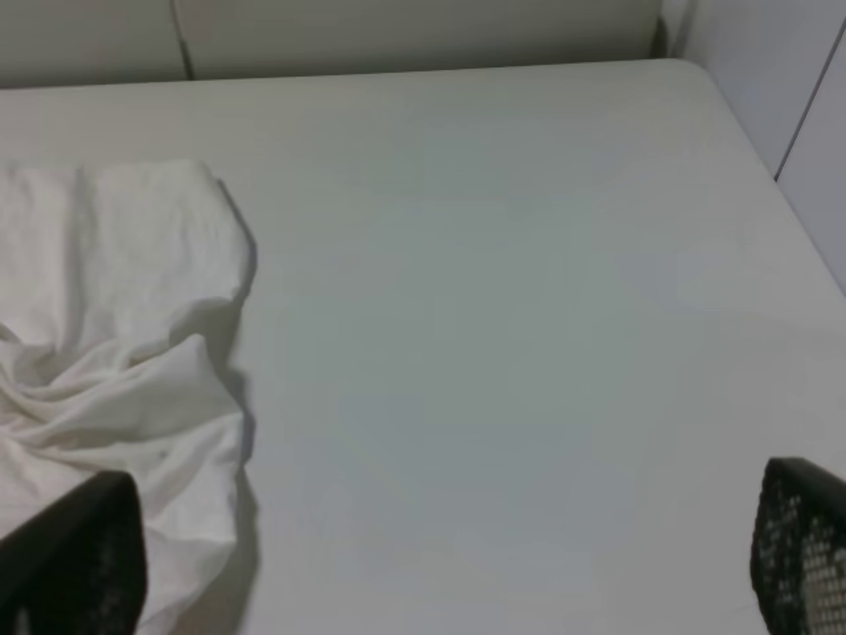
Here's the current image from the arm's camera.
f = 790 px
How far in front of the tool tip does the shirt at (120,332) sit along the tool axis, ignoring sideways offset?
About 31.0 centimeters along the axis.
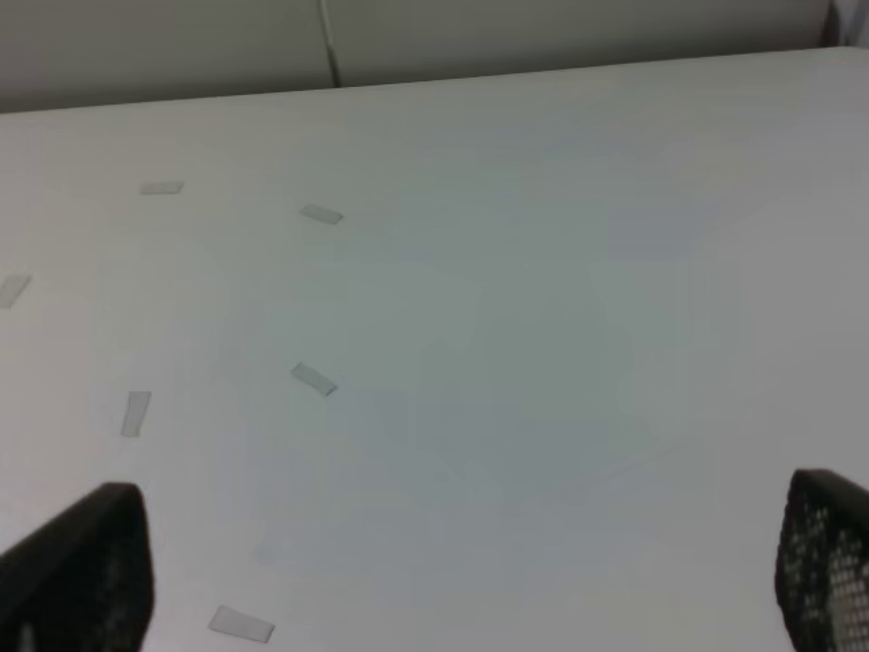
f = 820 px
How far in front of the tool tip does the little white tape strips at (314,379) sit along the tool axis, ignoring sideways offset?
About 29.9 centimeters along the axis.
